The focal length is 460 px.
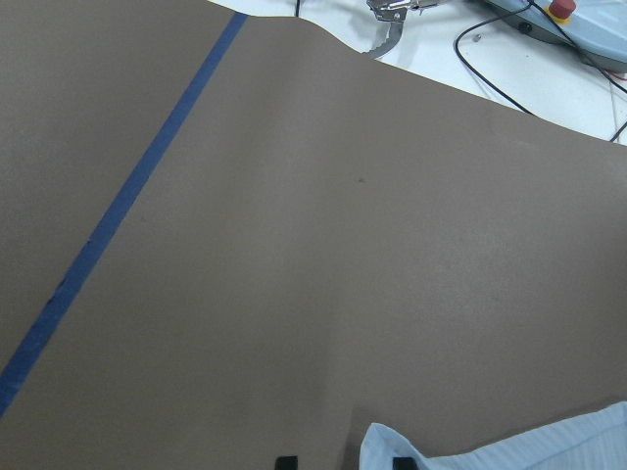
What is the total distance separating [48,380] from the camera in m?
0.195

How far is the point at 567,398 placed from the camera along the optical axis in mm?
239

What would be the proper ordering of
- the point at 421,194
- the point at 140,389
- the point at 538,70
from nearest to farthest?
the point at 140,389 → the point at 421,194 → the point at 538,70

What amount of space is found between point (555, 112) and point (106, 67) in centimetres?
47.6

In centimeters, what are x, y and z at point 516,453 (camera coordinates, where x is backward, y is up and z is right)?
(-21.9, -10.4, 9.8)

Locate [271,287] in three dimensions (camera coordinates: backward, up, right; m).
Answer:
(-0.237, -0.026, -0.022)

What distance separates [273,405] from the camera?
208mm

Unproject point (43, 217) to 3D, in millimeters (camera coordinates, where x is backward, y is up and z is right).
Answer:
(-232, 10, -138)

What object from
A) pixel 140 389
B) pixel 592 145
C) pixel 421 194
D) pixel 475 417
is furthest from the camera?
pixel 592 145

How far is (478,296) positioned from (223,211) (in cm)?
15.2

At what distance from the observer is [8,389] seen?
0.624 feet

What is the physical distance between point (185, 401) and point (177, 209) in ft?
0.335

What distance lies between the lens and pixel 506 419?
0.744 ft

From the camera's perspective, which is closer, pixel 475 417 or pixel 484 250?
pixel 475 417

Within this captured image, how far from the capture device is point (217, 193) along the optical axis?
0.851 ft

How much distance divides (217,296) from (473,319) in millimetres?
139

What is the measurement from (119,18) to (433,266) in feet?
0.888

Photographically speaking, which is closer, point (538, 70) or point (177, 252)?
point (177, 252)

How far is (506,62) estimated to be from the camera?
0.555 metres

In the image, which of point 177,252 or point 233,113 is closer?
point 177,252

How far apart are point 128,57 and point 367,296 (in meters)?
0.219

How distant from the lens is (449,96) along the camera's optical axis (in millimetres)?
342

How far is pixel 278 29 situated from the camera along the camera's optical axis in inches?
13.46
